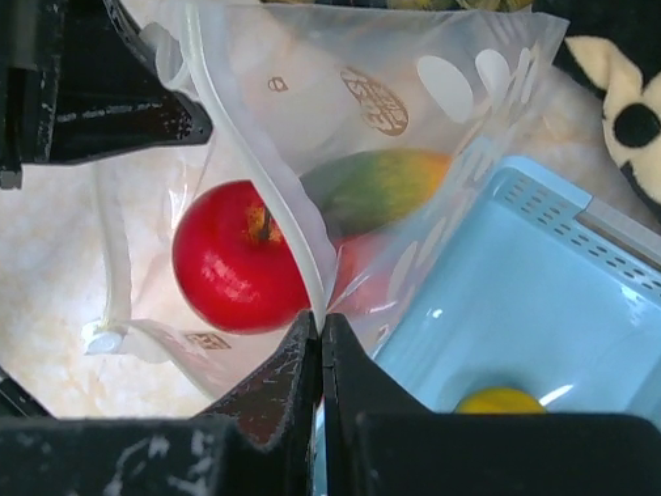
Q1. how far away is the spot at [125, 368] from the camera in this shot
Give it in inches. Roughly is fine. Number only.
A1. 18

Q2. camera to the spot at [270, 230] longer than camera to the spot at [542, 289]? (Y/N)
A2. N

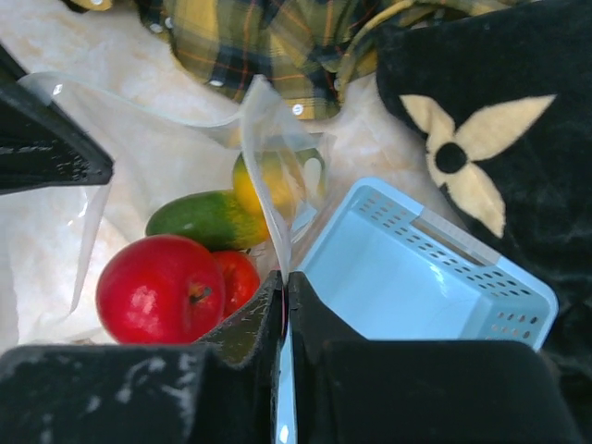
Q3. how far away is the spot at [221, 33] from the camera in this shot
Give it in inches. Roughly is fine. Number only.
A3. 16

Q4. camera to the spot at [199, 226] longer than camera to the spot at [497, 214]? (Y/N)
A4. N

